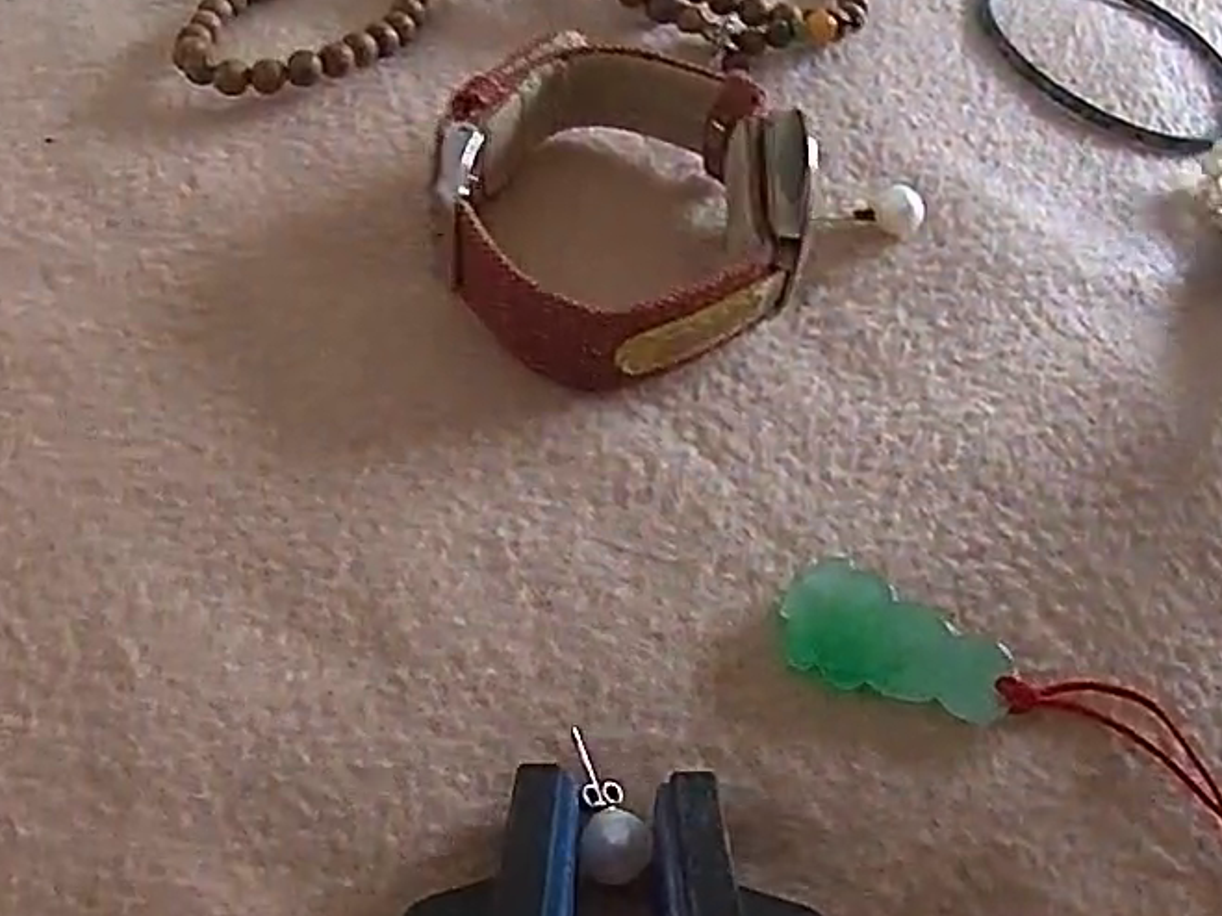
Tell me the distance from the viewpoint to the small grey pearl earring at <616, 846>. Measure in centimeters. Its depth is about 12.1 centimeters.
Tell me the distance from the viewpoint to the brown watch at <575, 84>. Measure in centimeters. Its depth is about 17.9 centimeters.
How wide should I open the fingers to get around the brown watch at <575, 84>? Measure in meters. I'd estimate 0.055 meters.
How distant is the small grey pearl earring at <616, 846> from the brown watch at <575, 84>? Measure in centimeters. The distance is about 12.1 centimeters.
